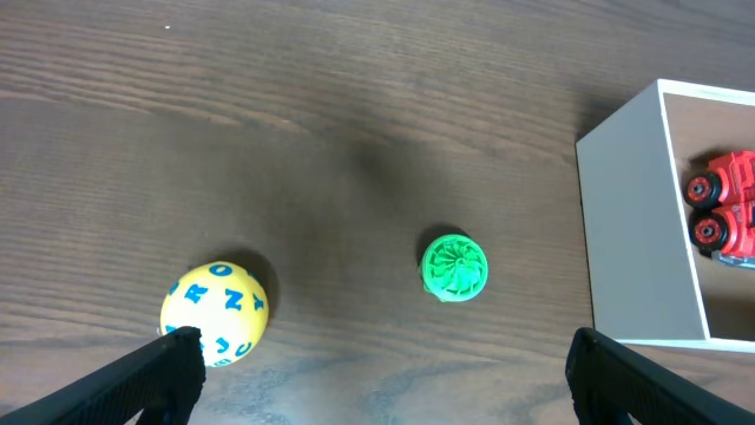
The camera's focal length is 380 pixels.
range to the green round toy @ 454,261: 0.294m
width across the green round toy @ 454,261: 0.052m
the red toy truck @ 720,187 depth from viewpoint: 0.343m
